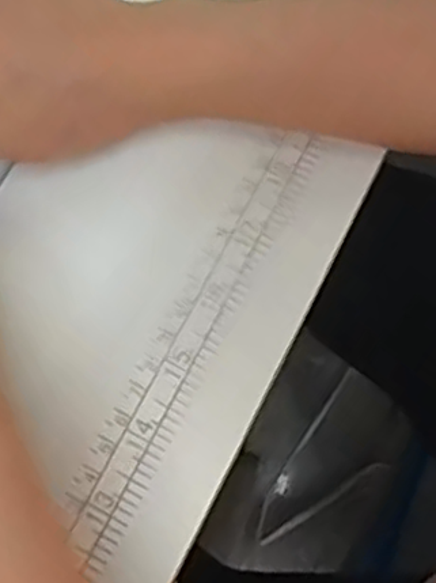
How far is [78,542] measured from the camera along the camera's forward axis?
0.280 meters

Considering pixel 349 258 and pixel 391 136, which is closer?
pixel 391 136

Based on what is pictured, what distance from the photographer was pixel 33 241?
0.959 ft

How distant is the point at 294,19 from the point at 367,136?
48 millimetres

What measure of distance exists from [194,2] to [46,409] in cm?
14.9

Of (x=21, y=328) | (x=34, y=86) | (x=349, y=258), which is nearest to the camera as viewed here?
(x=34, y=86)

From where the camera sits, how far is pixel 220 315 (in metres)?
0.292

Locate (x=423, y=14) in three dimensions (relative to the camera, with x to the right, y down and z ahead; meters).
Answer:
(0.067, -0.090, 0.254)

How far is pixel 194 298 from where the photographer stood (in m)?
0.292

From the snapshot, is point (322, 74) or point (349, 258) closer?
point (322, 74)

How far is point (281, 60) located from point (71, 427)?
141 millimetres

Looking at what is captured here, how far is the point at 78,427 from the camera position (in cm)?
28.6

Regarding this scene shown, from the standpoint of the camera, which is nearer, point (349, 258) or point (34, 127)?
point (34, 127)

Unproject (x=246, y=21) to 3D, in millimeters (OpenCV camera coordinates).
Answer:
(10, -92, 271)

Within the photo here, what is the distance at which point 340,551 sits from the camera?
1.016 metres

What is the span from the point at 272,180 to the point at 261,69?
0.049 metres

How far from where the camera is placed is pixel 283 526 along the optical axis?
3.323 feet

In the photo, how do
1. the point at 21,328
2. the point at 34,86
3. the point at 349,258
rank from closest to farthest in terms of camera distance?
the point at 34,86 < the point at 21,328 < the point at 349,258

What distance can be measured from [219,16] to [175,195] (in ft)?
0.214

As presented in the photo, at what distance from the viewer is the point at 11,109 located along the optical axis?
0.264 meters

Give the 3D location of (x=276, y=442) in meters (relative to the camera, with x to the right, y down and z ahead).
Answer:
(0.072, 0.179, 1.012)

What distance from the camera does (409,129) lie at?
0.907 feet

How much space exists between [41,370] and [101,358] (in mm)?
20
